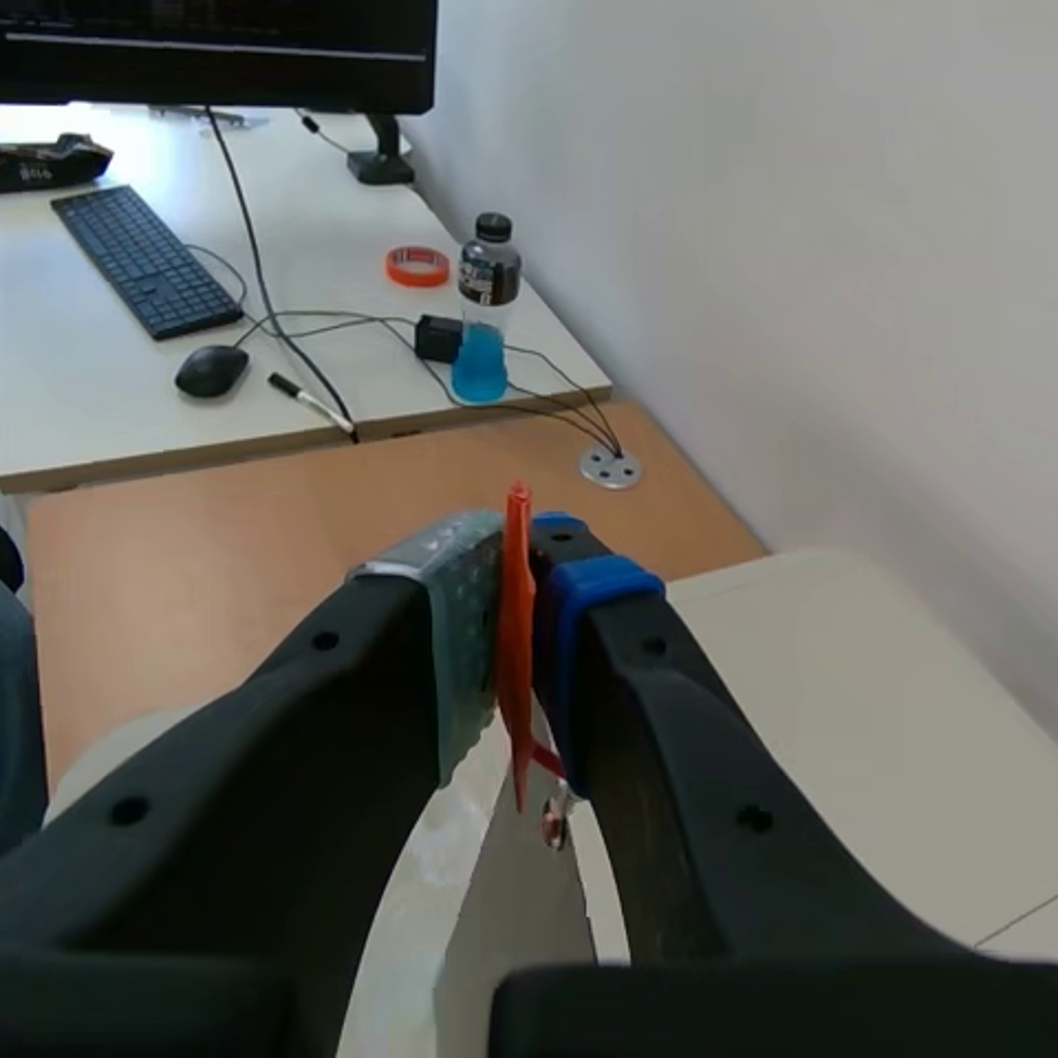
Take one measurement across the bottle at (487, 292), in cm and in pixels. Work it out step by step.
Real span ≈ 22.8 cm
Opposite edges: (476, 402), (496, 215)
Span in the image = √((496 - 476)² + (402 - 215)²) = 188 px
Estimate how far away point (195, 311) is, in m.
1.086
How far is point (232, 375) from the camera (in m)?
1.001
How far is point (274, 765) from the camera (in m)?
0.074
